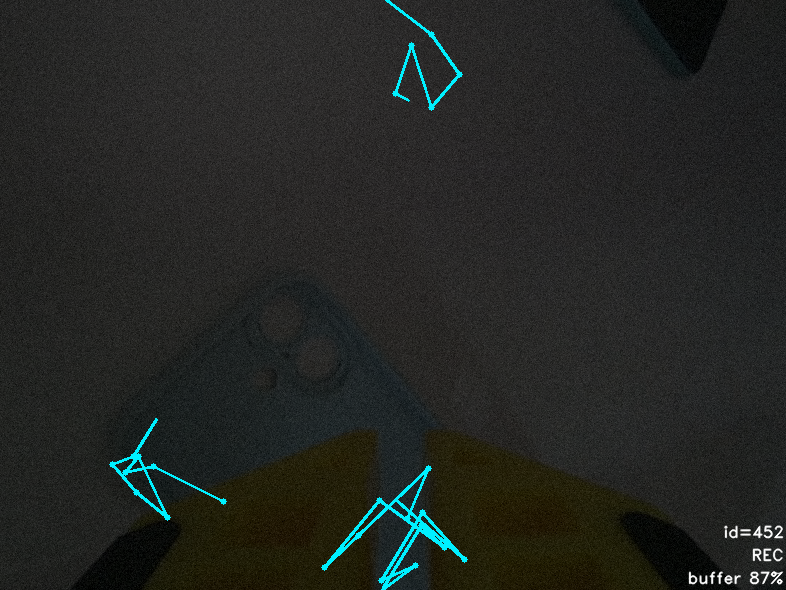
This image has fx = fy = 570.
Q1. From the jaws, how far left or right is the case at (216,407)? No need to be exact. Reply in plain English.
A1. About 5 centimeters to the left, I think.

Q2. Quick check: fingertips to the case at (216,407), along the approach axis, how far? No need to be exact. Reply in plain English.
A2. 6 centimeters.

